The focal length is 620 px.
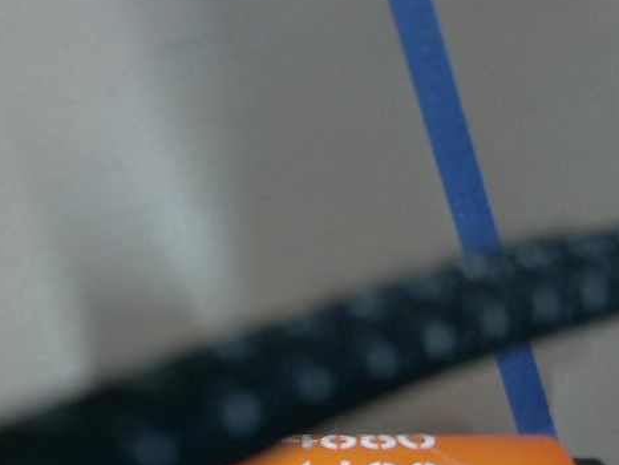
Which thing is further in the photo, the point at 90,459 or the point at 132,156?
the point at 132,156

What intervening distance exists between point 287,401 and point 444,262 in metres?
0.05

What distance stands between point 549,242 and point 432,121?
1.74 inches

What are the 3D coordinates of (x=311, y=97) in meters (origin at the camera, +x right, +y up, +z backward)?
(0.001, 0.033, -0.152)

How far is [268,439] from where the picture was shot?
12.9cm

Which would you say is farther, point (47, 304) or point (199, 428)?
point (47, 304)

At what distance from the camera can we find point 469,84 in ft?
0.50

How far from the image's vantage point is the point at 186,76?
0.494ft

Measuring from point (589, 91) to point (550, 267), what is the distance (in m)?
0.04

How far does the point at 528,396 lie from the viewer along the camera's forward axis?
0.539ft

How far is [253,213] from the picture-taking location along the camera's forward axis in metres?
0.16

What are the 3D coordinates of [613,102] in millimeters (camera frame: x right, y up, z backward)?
(76, 33, -153)

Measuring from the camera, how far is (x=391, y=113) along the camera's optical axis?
15.2 centimetres

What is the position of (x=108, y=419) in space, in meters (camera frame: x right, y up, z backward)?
(-0.045, -0.041, -0.137)

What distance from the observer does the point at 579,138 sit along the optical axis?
154mm

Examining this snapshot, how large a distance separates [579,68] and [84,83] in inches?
4.74

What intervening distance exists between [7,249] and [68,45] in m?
0.05

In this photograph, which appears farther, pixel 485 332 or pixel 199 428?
pixel 485 332

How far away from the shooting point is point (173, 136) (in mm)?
153

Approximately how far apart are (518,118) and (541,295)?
0.05 m

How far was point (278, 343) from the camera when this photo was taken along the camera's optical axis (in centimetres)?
15.9
